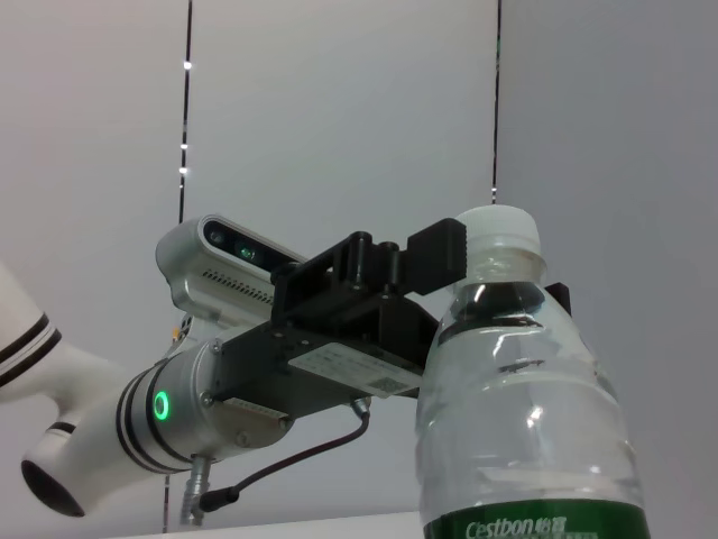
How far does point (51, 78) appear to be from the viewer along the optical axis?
29.57 inches

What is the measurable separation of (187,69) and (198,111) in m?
0.050

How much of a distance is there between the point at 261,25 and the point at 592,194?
436 mm

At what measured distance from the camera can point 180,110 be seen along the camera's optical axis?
79.1 cm

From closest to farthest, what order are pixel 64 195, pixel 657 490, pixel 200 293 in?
1. pixel 200 293
2. pixel 657 490
3. pixel 64 195

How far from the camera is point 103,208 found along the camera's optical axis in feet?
2.505

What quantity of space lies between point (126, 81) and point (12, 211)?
0.621ft

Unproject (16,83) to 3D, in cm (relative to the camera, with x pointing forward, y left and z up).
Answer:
(74.1, 37.8, 20.2)

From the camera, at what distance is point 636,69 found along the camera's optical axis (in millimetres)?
682

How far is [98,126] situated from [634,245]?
58.6 centimetres

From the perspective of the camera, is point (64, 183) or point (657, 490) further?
point (64, 183)

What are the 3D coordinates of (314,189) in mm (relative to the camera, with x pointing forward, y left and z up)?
(838, 64, 101)

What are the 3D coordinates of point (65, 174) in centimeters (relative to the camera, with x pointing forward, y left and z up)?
(75.2, 33.0, 10.5)

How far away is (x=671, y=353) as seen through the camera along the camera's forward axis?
0.627 m

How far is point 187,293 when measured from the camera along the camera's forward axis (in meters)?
0.308

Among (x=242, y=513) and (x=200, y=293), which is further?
(x=242, y=513)

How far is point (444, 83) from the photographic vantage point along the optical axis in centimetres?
89.5

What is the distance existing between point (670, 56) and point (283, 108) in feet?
1.404

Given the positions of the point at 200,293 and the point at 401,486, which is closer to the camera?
the point at 200,293

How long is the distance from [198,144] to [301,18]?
0.669ft

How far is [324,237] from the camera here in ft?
2.758

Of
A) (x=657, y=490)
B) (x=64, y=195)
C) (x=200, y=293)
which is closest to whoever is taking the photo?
(x=200, y=293)

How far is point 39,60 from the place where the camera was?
2.456 feet
